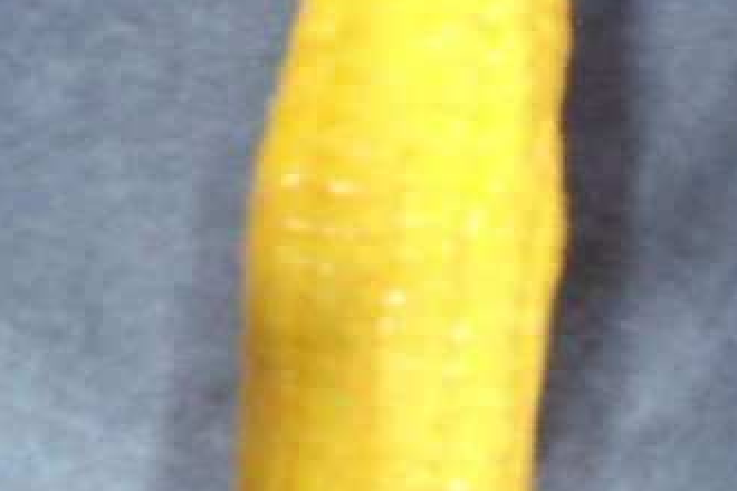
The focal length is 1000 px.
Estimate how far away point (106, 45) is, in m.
0.149
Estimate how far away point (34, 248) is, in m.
0.155
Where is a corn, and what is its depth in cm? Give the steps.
Position in the image: (396, 416)
Opposite edges: (244, 367), (541, 390)
Size in pixels = √((541 - 244)² + (390 - 367)²) = 298 px
Actual size ≈ 3.7 cm
Depth = focal length · actual size / size in pixels = 1000 · 3.7 / 298 = 12.4 cm
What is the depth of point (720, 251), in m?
0.146
